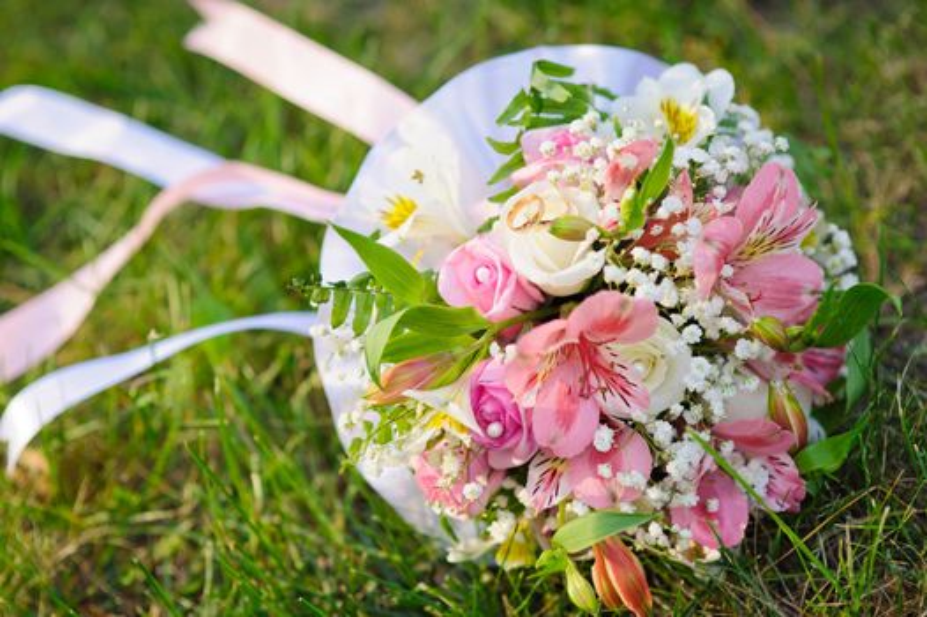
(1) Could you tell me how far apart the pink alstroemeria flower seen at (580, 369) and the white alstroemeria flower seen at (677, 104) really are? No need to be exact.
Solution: 15 cm.
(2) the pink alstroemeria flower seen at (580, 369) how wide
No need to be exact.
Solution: 6 cm.
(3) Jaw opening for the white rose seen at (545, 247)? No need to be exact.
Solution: 5 cm.
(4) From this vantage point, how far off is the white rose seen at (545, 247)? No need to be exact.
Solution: 75 cm.
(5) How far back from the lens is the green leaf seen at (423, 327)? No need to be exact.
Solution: 74 cm.
